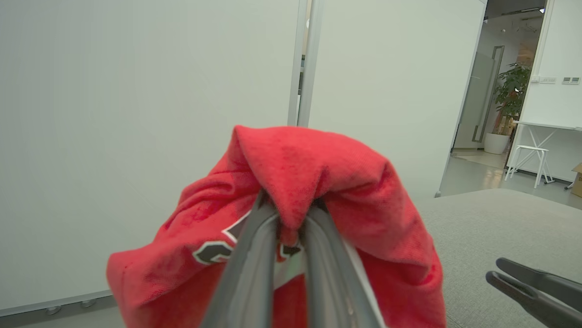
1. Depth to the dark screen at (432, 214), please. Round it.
I'd need a view that shows the dark screen, and this one doesn't.
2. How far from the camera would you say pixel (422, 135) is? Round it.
117 centimeters
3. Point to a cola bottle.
No cola bottle in view, so I can't say.
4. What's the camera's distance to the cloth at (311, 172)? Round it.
7 centimeters
